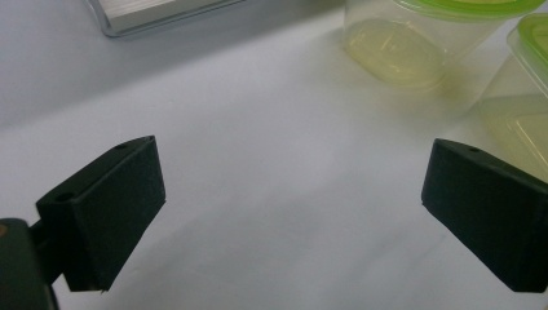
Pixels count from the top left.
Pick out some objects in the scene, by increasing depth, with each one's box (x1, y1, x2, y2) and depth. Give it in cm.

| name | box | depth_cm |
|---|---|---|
| clear plastic food container | [478, 14, 548, 182] | 18.5 |
| clear plastic food container | [344, 0, 544, 88] | 20.7 |

